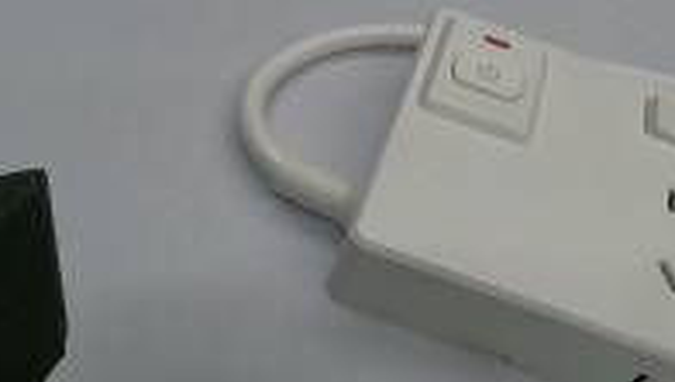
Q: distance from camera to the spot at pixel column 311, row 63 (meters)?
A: Somewhere near 0.222 meters.
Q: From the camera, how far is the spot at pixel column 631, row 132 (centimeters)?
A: Roughly 19.2 centimeters from the viewpoint.
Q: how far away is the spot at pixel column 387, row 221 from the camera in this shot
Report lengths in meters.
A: Roughly 0.161 meters.
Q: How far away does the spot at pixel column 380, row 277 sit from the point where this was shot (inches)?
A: About 6.4 inches.
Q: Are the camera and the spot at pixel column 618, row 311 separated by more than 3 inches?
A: Yes.
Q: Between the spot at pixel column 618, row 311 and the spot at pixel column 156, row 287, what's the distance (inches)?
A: It's about 4.0 inches.
